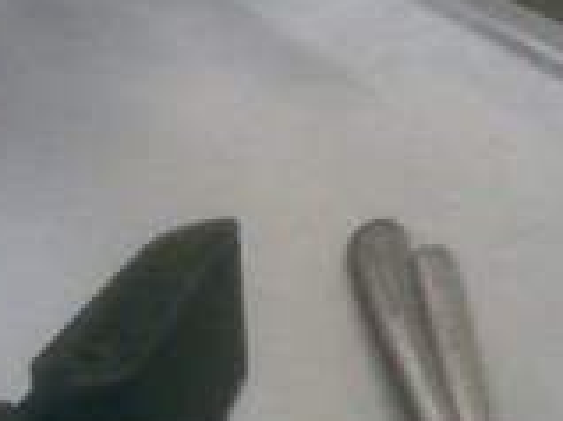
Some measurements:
Query: Compute the depth of pixel [561, 118] in camera coordinates. (Unit: cm) No need to be exact. Return JSON.
Result: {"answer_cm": 25}
Query: What's the camera depth reading for pixel [115, 231] (cm)? No need to be exact. Return JSON.
Result: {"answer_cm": 26}
Query: What is the distance between pixel [221, 139] and pixel [19, 316], measured point to point (cm)? No need to be exact. Return JSON.
Result: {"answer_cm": 9}
Query: How far into the scene is pixel [221, 139], counting from the camera (cm)? No need to be exact. Return JSON.
Result: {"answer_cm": 28}
